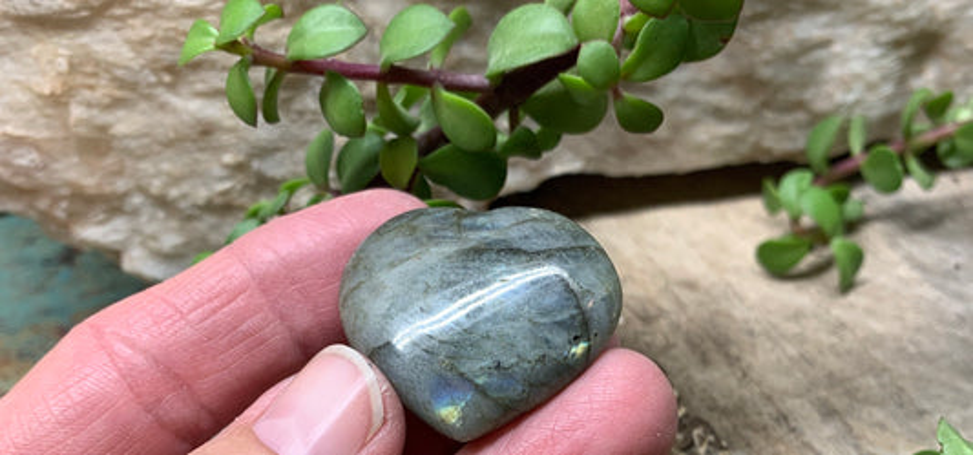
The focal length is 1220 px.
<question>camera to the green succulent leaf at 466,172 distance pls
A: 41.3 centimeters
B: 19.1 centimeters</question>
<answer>B: 19.1 centimeters</answer>
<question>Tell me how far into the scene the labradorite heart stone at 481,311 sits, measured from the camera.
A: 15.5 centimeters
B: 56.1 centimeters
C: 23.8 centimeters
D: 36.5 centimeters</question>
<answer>A: 15.5 centimeters</answer>
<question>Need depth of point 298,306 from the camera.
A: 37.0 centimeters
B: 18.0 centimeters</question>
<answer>B: 18.0 centimeters</answer>
